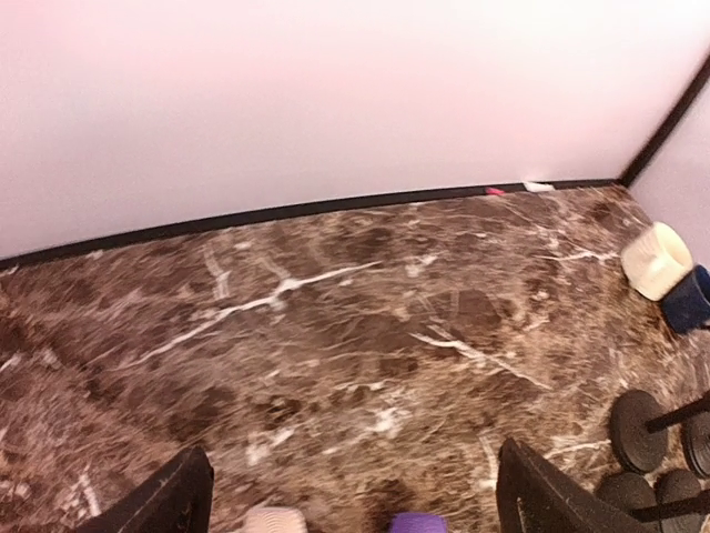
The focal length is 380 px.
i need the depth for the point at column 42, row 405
It's about 25.2 cm away.
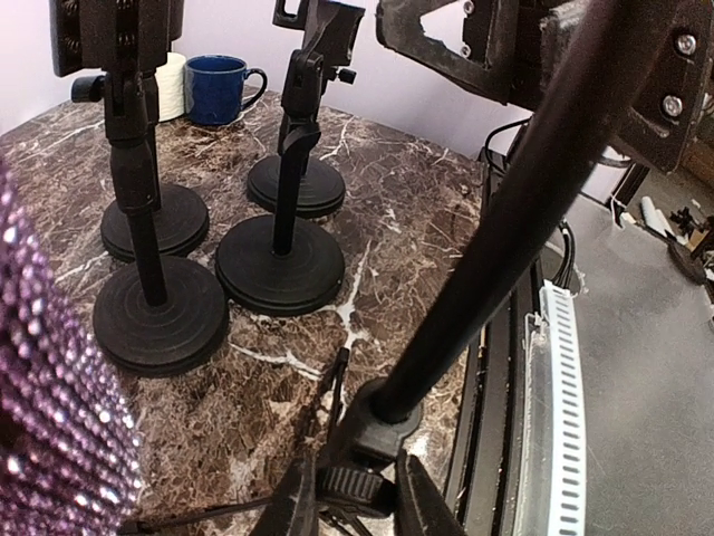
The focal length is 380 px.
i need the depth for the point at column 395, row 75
It's about 63.4 cm away.
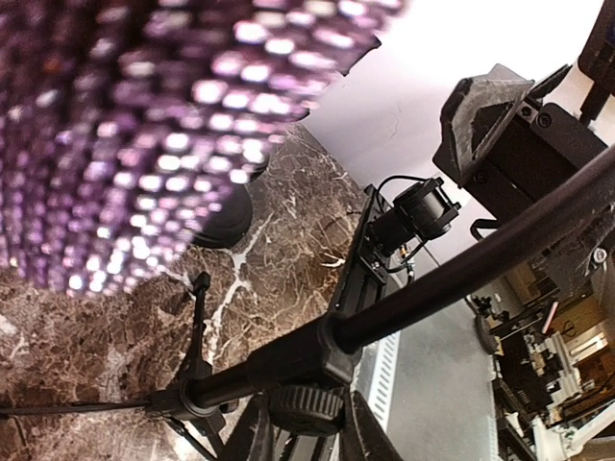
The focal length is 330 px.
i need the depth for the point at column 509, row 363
It's about 264.4 cm away.
